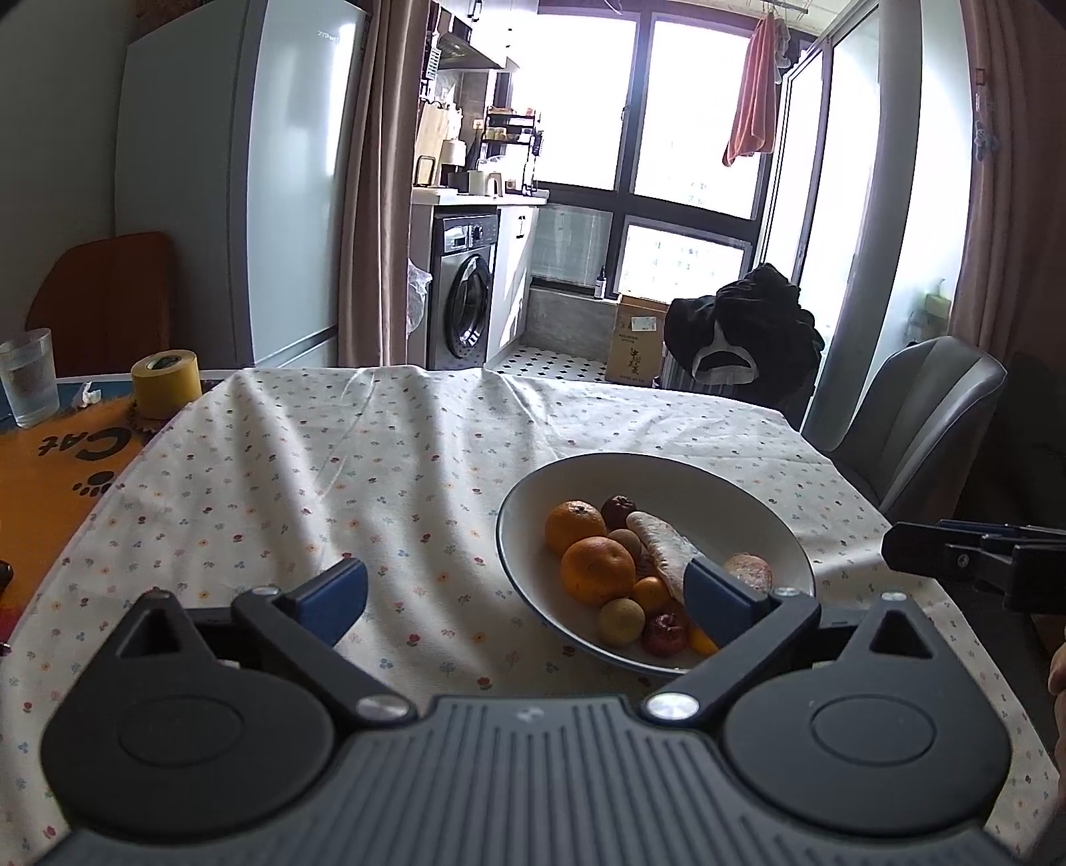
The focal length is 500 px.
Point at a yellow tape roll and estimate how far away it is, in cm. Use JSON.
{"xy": [164, 377], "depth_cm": 40.5}
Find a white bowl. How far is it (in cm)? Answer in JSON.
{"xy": [708, 509], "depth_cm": 35.7}
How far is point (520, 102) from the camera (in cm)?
247.8
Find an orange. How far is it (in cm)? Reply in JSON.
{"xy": [597, 572], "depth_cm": 26.8}
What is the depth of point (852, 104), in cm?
119.0
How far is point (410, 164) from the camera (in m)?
1.155
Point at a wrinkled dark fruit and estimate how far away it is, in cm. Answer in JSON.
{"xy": [664, 639], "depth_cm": 24.7}
